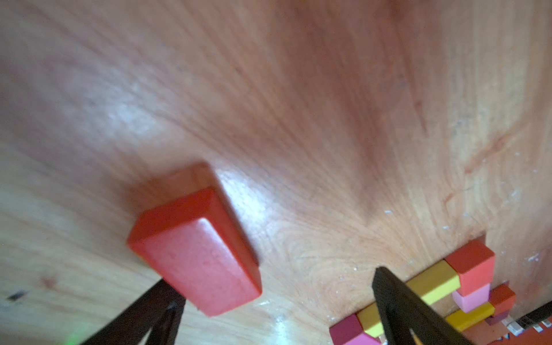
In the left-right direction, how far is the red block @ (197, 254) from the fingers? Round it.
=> Left by 3 centimetres
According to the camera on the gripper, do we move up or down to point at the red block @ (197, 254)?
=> Up
